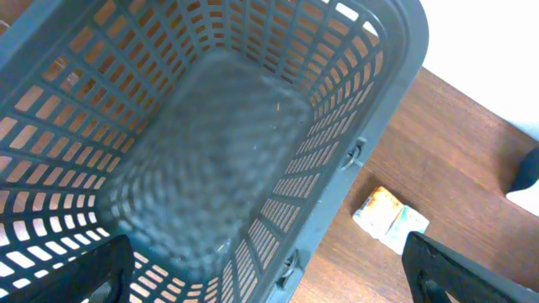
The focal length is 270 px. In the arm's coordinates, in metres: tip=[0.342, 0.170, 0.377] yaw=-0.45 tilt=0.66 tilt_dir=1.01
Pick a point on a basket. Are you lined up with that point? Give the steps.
Basket: pixel (197, 110)
Spot straight below the gripper: (251, 216)
Offset right in the picture ≈ -0.099 m
Offset up in the picture ≈ 0.180 m
Picture right, in the arm's axes = (cos(yaw), sin(yaw)) = (cos(-0.45), sin(-0.45)) = (0.900, -0.435)
Picture up, in the arm's axes = (-sin(yaw), cos(yaw)) = (0.435, 0.900)
Move = offset right · picture right + offset up · picture up = -0.099 · (0.900, -0.435) + 0.180 · (0.435, 0.900) = (-0.011, 0.205) m
Target = tip + move = (0.342, 0.170) + (-0.011, 0.205) = (0.331, 0.375) m
Distance to move = √((-0.011)² + 0.205²) = 0.205 m
Lined up (within 0.02 m)? 0.205 ≥ 0.02, so no
